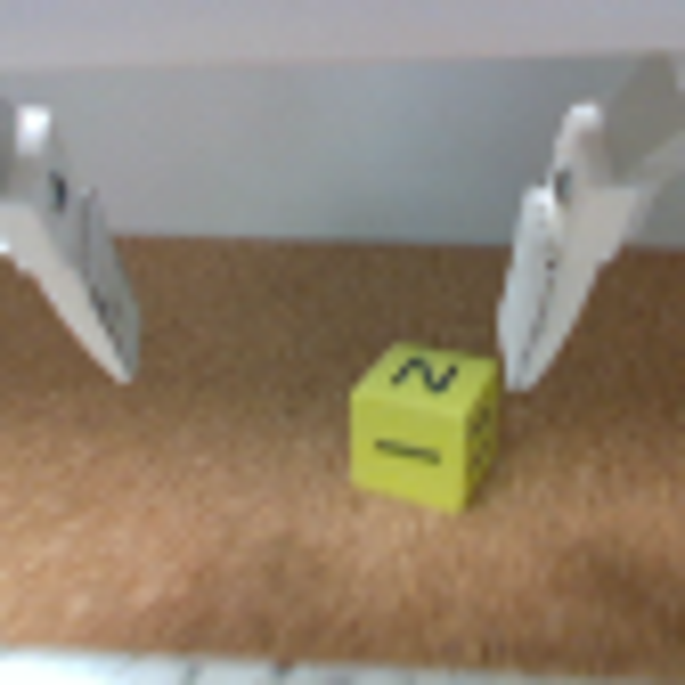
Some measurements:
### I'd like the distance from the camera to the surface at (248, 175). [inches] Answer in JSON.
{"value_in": 18.4}

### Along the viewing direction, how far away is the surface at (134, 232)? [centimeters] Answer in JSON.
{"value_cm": 47.8}

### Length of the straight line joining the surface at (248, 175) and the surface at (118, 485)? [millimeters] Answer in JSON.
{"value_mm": 245}

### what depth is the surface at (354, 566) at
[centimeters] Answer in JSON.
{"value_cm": 22.8}

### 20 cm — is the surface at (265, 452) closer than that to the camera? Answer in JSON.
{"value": false}

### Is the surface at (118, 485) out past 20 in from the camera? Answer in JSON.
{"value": false}

